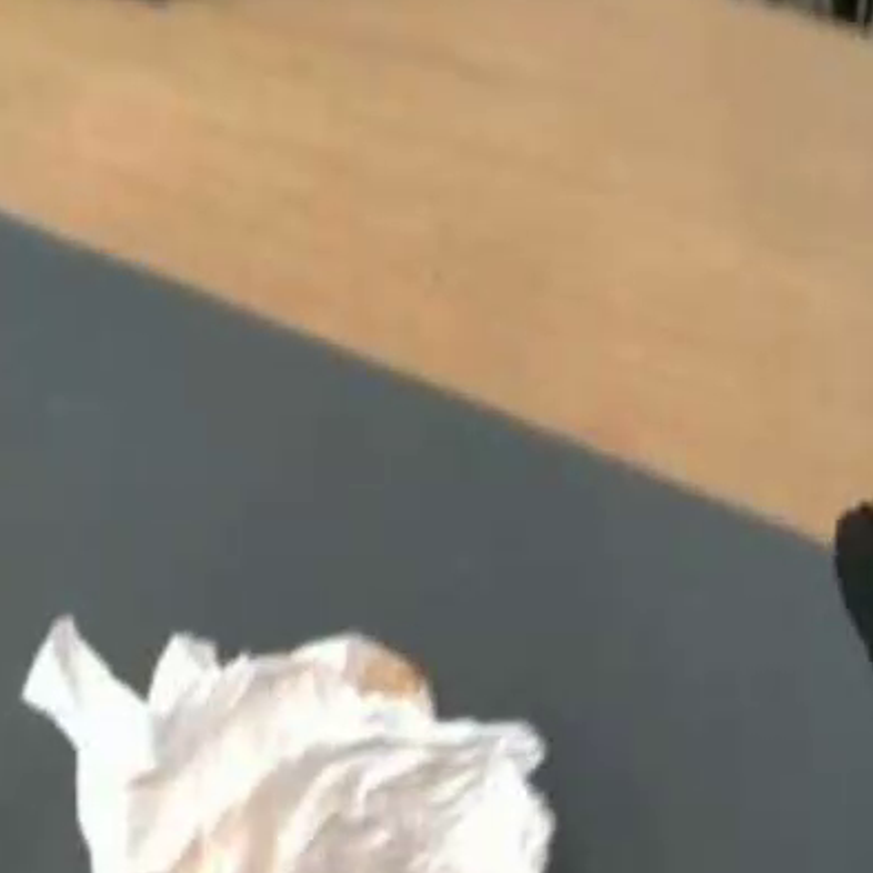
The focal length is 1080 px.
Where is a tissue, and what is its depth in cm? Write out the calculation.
Pixel: (303, 807)
Opposite edges: (76, 806), (553, 832)
Apparent span = √((553 − 76)² + (832 − 806)²) = 478 px
Real span ≈ 9.0 cm
Distance = focal length × real span ÷ apparent span = 1080 × 9.0 ÷ 478 = 20.3 cm
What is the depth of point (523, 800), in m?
0.208
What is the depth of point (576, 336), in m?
0.333
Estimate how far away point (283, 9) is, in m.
0.423
